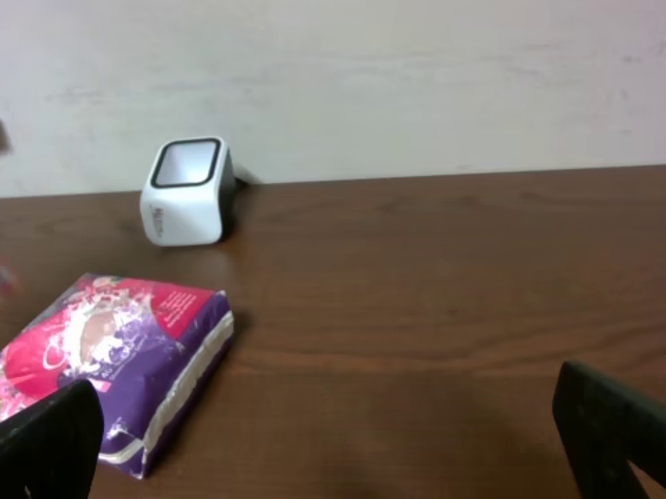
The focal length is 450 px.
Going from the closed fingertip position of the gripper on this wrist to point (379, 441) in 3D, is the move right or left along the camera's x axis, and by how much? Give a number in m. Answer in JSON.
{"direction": "right", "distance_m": 0.032}

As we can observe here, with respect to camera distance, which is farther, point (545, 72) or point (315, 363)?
point (545, 72)

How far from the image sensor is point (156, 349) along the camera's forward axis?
0.892ft

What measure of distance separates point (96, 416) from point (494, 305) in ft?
1.078

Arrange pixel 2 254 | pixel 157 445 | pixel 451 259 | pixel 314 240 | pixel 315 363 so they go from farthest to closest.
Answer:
pixel 2 254 → pixel 314 240 → pixel 451 259 → pixel 315 363 → pixel 157 445

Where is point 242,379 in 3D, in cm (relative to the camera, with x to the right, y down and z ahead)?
(-6.6, 9.4, 32.4)

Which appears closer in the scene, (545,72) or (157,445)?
(157,445)

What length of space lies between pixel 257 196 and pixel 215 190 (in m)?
0.124

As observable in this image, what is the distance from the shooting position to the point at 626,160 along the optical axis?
55.7 centimetres

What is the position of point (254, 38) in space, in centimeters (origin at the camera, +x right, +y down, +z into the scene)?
(-9.2, -24.7, 51.9)

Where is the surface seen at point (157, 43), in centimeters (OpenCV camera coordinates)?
(-21.2, -24.9, 53.1)

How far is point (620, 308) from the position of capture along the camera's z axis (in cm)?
35.3

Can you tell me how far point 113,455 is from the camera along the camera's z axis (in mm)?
241

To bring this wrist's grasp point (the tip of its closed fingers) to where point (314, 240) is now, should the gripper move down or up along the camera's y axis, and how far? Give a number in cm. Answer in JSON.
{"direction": "up", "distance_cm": 4.4}

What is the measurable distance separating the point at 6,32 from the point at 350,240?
0.502 m

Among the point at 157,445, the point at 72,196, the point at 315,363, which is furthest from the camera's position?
the point at 72,196

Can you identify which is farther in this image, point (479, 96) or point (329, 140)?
point (329, 140)

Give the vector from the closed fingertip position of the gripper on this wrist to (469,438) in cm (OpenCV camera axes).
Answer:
(8.5, 7.8, 17.4)

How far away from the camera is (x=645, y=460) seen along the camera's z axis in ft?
0.237

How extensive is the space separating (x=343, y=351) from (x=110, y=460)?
0.167m

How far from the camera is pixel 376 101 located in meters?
0.544

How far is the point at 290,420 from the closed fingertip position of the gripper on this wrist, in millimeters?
211

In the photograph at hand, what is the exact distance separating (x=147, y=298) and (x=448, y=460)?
0.218m

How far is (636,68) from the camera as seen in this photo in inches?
19.78

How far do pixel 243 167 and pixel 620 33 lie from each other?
459 millimetres

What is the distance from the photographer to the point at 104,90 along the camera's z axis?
0.567 meters

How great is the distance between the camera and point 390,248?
45.4cm
